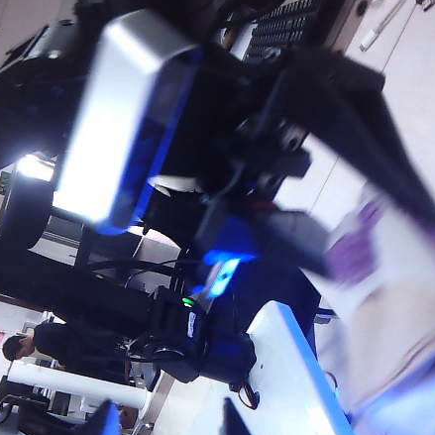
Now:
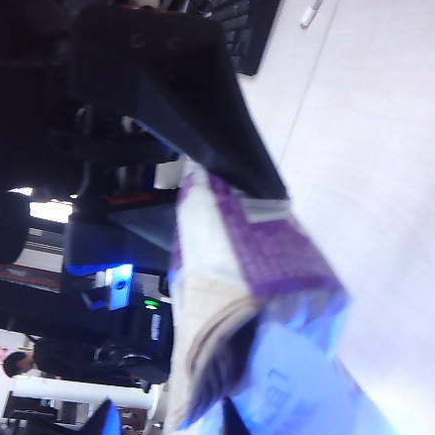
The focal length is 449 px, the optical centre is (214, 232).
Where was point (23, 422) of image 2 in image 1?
[15, 408]
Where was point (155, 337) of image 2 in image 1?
[190, 334]
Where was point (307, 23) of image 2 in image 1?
[367, 45]
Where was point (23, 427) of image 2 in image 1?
[15, 413]
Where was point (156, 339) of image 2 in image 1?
[191, 336]
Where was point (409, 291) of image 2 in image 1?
out of view
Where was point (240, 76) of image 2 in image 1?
hidden
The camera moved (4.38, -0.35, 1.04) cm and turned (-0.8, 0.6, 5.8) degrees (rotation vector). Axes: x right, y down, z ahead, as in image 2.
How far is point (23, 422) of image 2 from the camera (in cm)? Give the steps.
Same point in image 1: (15, 408)
Lens distortion: small
Without the rotation = (15, 408) rotated by (0.8, -0.6, -5.8) degrees = (29, 421)
Parallax in x = 29 - 23 = 6 px, too small to triangulate
Estimated depth ≈ 385.5 cm
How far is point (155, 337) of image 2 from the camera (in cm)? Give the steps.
Same point in image 1: (190, 334)
Lens distortion: small
Without the rotation = (190, 334) rotated by (0.8, -0.6, -5.8) degrees = (195, 330)
Parallax in x = 195 - 155 = 40 px
Pixels from centre = 195 - 214 = -19 px
Depth = (focal length · move right - pixels from centre · move ahead) / parallax = (449 · 4.38 - (-19) · 1.04) / 40 = (1966.62 - (-19.76)) / 40 = 1986.38 / 40 = 49.7 cm
